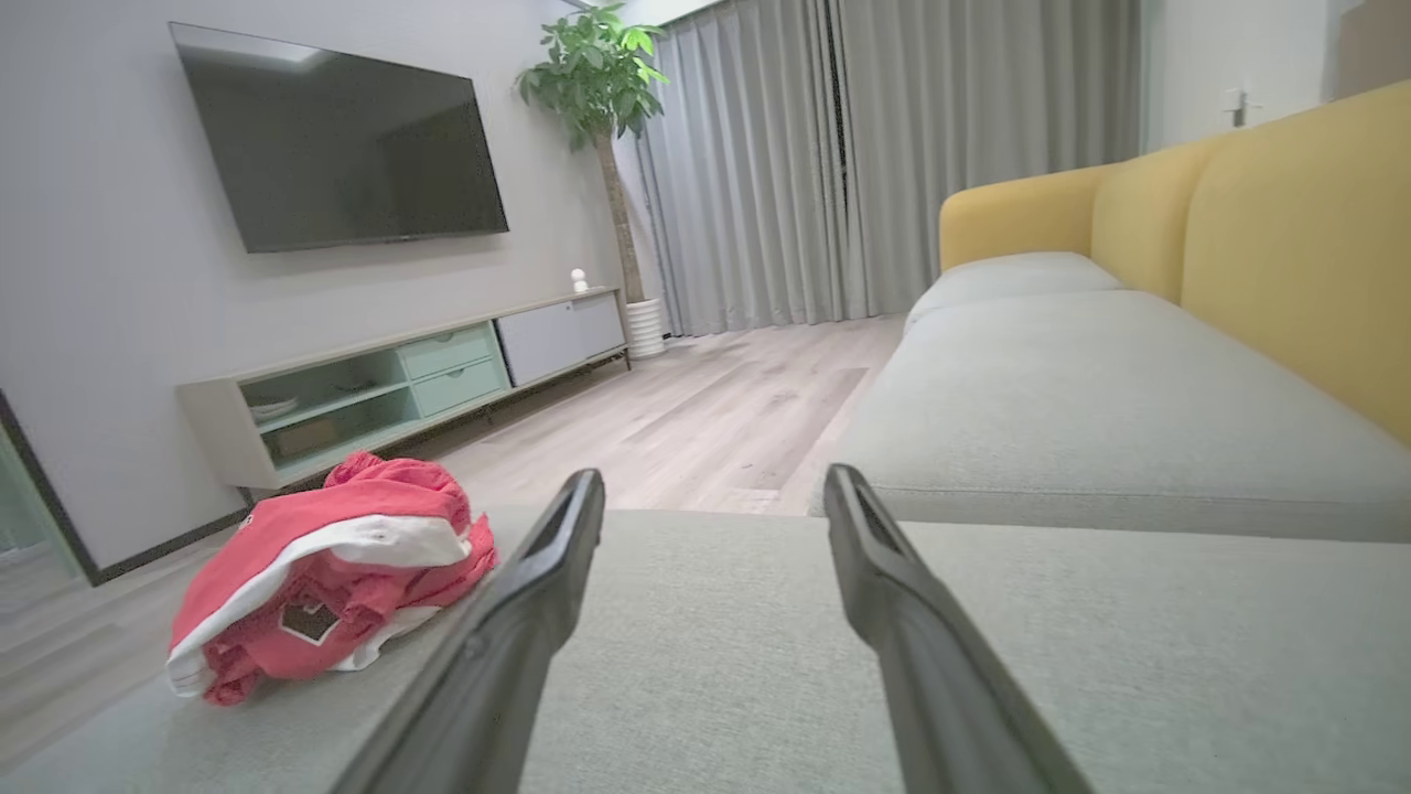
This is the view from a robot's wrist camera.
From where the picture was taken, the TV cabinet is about two hundred one centimetres away.
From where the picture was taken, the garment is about thirty-three centimetres away.
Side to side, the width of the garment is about fourteen centimetres.
